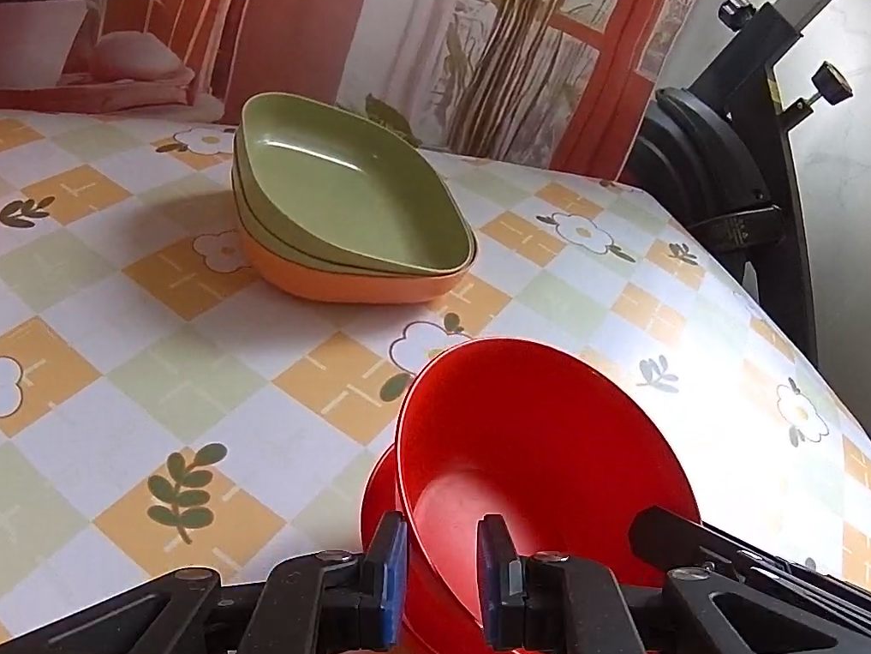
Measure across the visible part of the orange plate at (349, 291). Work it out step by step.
Physical size ≈ 11.2 cm
Opposite edges: (249, 262), (443, 295)
Size in pixels = √((443 − 249)² + (295 − 262)²) = 197 px
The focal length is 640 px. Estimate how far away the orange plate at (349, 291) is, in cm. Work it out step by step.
Distance from the camera = focal length × physical size / size in pixels = 640 × 11.2 / 197 = 36.4 cm
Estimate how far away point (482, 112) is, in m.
0.691
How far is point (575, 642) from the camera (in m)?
0.076
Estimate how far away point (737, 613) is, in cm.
8.5
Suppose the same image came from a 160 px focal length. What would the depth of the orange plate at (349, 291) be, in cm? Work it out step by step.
Distance from the camera = focal length × physical size / size in pixels = 160 × 11.2 / 197 = 9.1 cm
